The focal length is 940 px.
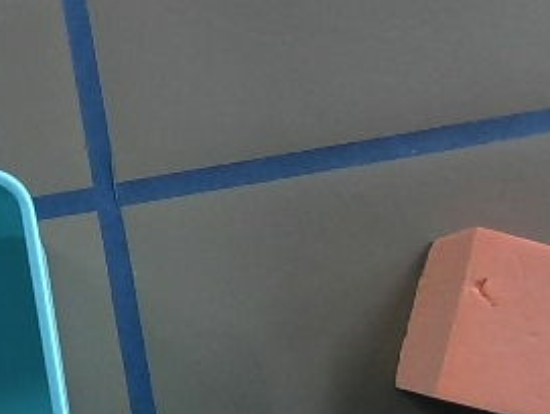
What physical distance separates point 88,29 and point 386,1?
0.12m

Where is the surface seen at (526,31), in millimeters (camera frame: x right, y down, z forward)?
(100, -70, 408)

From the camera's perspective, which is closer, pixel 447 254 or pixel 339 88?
pixel 447 254

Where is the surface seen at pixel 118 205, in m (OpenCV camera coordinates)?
(-0.063, -0.001, 0.379)

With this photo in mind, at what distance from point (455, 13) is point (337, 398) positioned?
163mm

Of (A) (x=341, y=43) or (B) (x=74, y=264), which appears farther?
(A) (x=341, y=43)

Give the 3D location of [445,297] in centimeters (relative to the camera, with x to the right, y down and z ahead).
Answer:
(6.0, 3.3, 34.9)

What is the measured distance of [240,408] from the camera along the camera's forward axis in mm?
377

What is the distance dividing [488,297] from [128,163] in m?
0.15

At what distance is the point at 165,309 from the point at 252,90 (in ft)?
0.31

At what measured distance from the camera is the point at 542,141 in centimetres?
40.4

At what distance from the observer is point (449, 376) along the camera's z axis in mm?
330

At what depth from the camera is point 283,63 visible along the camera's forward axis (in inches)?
15.51

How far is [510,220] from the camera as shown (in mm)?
399

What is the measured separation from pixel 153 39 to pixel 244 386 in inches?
5.72

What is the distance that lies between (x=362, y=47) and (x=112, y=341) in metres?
0.16

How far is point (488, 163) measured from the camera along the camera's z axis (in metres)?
0.40

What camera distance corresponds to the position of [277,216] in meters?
0.39

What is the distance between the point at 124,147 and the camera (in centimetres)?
38.2

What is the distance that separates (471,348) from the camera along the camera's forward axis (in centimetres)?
33.2
